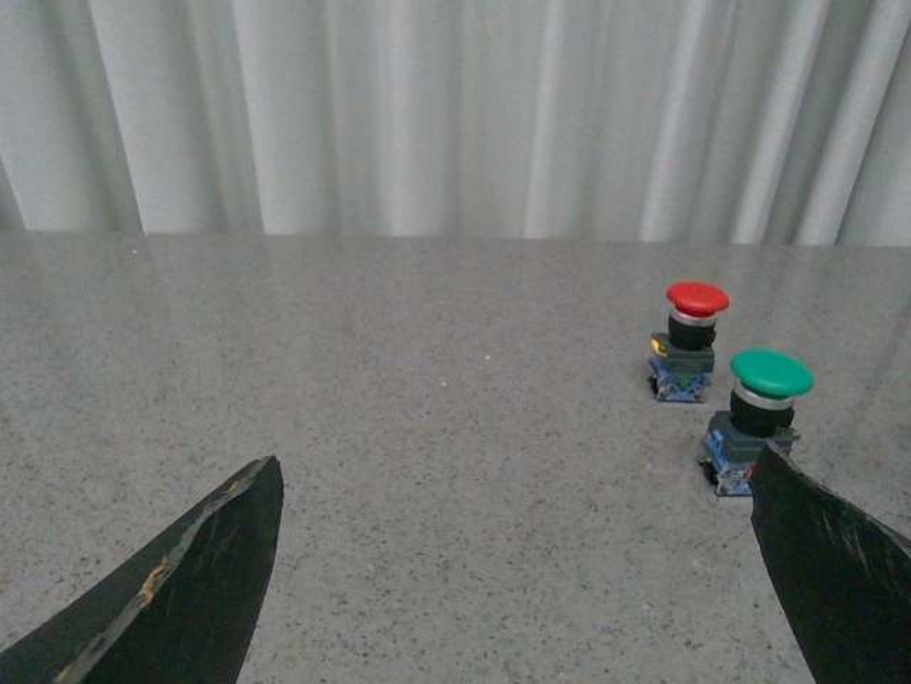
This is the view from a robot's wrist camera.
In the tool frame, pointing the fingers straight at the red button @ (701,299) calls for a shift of 145 mm to the right and 80 mm down.
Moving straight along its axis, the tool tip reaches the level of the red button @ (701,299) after 244 mm.
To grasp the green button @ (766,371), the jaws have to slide right.
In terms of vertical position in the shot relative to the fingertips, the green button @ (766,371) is further up.
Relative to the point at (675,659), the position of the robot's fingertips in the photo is higher.
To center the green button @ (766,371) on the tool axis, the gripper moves 149 mm to the right and 83 mm down.
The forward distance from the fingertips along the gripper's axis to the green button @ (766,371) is 165 mm.
